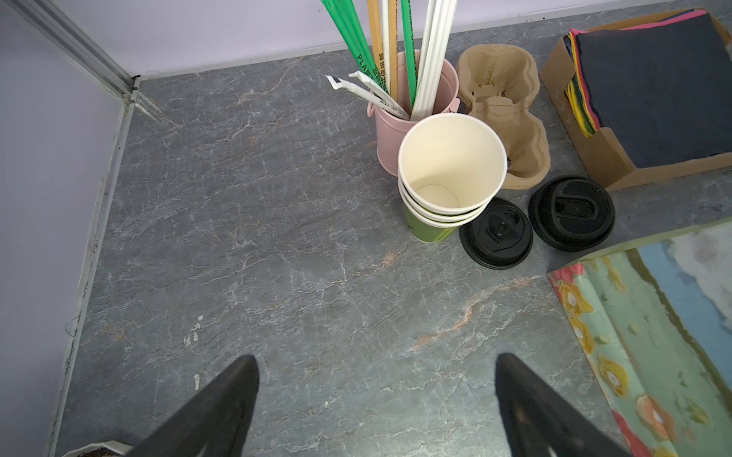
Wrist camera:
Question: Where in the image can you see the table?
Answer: (276, 237)

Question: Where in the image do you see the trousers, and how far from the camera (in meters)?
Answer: trousers not found

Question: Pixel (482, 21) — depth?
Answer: approximately 0.478 meters

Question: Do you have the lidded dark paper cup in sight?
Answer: no

